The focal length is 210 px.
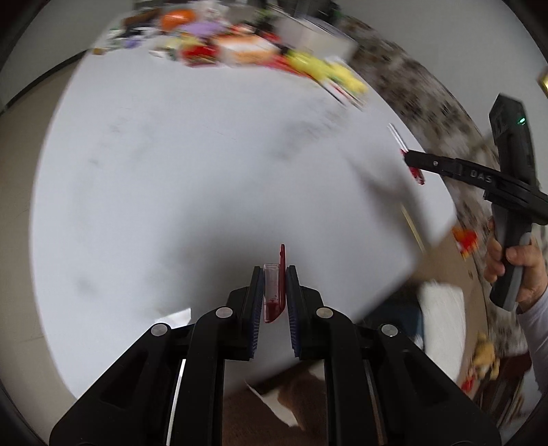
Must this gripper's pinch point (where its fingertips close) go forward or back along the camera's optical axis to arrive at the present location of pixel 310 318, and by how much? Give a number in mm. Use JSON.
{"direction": "back", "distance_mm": 54}

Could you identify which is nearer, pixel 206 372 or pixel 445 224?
pixel 206 372

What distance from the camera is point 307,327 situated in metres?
0.072

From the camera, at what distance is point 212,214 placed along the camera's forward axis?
23.7 cm

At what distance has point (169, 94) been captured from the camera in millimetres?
285

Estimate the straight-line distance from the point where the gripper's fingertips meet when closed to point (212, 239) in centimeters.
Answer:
12.0

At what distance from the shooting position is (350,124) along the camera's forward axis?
0.386m

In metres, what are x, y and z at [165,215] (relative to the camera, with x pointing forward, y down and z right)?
(0.220, -0.008, -0.126)

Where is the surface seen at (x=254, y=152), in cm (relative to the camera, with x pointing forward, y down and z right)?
(28.6, -9.9, -2.9)

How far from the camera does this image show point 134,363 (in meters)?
0.047

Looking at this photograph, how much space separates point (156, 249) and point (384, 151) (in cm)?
44.9

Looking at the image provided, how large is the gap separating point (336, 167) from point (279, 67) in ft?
0.960

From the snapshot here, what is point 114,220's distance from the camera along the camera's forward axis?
19.7cm

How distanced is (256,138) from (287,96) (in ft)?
0.482

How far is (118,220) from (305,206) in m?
0.240

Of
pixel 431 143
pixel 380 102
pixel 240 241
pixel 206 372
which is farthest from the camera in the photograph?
pixel 431 143

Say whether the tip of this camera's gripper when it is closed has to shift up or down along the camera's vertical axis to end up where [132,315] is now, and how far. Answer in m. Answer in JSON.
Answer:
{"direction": "down", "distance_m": 0.064}

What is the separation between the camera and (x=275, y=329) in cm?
21.1

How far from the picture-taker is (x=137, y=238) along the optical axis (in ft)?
0.657

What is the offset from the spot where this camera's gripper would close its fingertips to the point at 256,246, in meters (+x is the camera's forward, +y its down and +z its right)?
(0.109, -0.007, -0.021)

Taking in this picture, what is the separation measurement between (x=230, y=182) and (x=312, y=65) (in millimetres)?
357

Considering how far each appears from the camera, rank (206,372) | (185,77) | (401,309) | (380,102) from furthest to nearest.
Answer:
(401,309) > (380,102) > (185,77) > (206,372)

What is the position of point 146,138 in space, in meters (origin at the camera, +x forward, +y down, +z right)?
(0.244, -0.121, -0.186)

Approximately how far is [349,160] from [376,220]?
11.5 centimetres

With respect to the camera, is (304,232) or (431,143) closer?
(304,232)

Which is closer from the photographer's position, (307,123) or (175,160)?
(175,160)

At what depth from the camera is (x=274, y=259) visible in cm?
24.0
